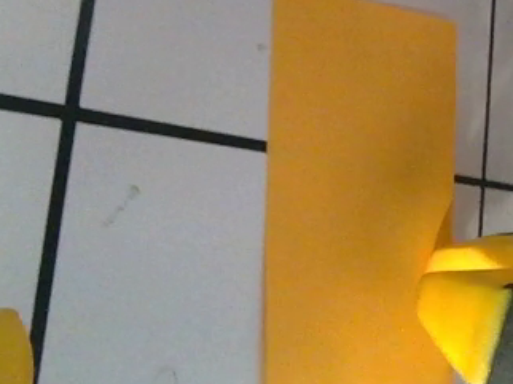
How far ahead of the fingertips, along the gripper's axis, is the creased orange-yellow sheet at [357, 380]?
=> 9.2 centimetres.
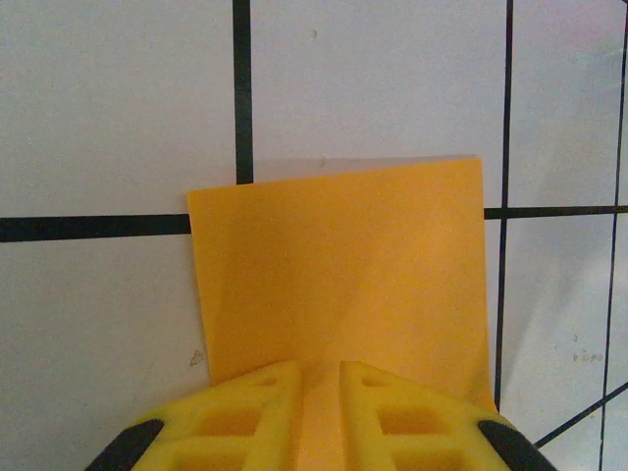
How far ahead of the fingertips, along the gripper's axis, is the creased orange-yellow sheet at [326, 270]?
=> 1.5 centimetres.
